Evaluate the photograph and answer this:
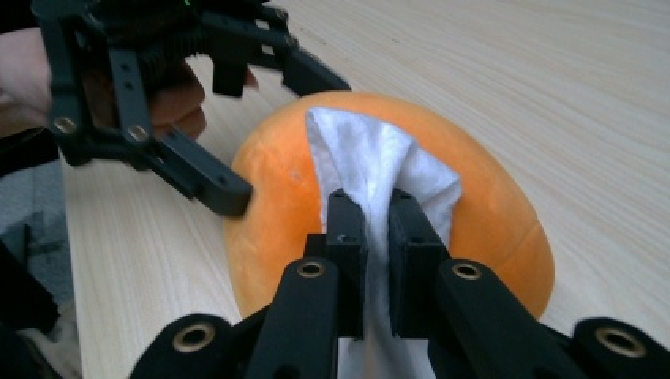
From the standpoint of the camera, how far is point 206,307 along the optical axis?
199 mm

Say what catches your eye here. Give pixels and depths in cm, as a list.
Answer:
- white wipe (378, 169): 9.9 cm

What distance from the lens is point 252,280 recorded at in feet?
0.361

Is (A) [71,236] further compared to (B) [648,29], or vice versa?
(B) [648,29]

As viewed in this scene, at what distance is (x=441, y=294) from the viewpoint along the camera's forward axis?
0.065 metres

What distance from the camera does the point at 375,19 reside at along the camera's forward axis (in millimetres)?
407

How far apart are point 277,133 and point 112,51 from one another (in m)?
0.086

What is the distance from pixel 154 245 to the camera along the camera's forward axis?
0.234m

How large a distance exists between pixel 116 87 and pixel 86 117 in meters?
0.017

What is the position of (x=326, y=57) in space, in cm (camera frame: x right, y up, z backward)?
(-0.9, 14.0, -36.5)

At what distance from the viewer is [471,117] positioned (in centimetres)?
27.2

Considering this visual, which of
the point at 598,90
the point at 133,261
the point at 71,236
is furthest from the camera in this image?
the point at 598,90

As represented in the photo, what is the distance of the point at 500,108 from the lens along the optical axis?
274 mm

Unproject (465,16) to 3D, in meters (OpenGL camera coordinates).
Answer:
(0.146, 0.193, -0.381)

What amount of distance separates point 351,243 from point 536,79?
0.295m

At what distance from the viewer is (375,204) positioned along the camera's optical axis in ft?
0.309

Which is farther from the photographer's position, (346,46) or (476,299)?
(346,46)
